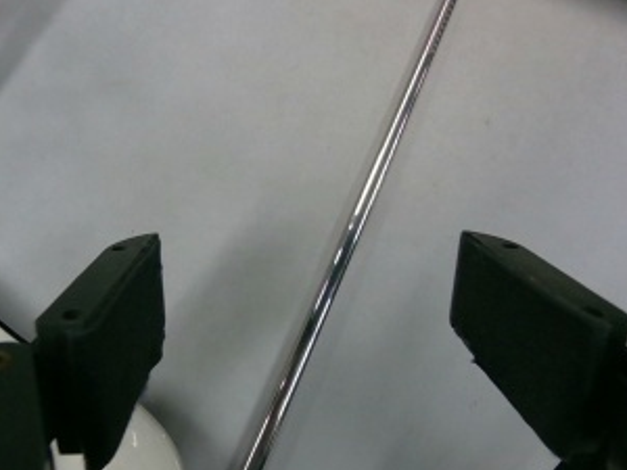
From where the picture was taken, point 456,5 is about fifteen centimetres away.
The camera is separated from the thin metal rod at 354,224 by fifteen centimetres.
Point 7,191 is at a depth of thirteen centimetres.
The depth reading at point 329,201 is fourteen centimetres.
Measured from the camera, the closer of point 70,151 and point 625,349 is point 625,349.
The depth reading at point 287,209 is fourteen centimetres.
